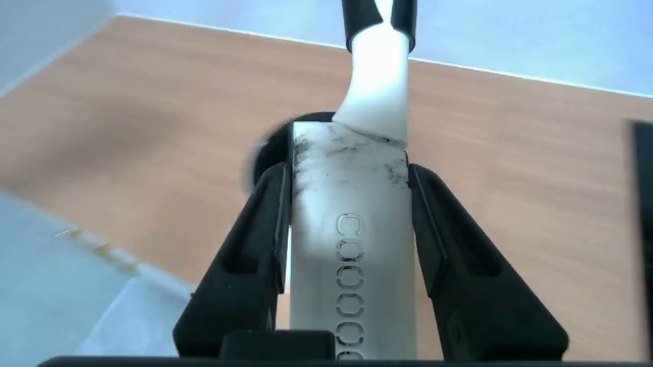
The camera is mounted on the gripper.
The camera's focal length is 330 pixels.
Q1. Okay, pixel [38, 71] versus pixel [189, 110]: which one's closer to the camera?
A1. pixel [189, 110]

Q2. Depth comparison between pixel [171, 163] and pixel [113, 51]: which is farther?
A2. pixel [113, 51]

Q3. Please identify which of pixel [232, 194] and pixel [229, 134] is nearest the camera.
A3. pixel [232, 194]

Q4. Estimate how far pixel [171, 163] lies from pixel [229, 134] in the physical scene. (in inches) A rough figure will do.
A4. 5

Q5. Report the depth value at pixel [436, 28]. (in inches) A rough figure will do.
A5. 22

